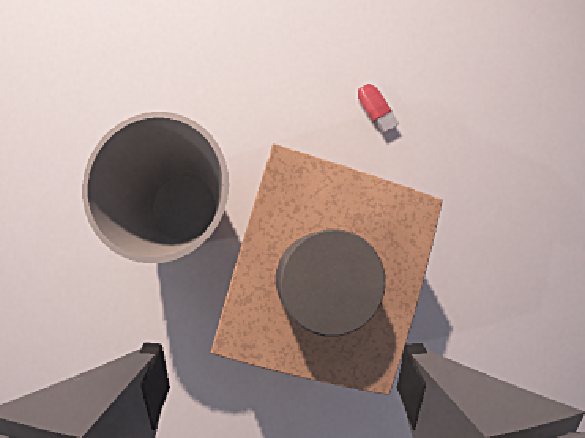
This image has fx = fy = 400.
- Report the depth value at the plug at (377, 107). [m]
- About 0.286 m
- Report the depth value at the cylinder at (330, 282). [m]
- About 0.165 m
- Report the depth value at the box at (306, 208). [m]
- About 0.197 m
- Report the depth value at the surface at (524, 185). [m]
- About 0.308 m
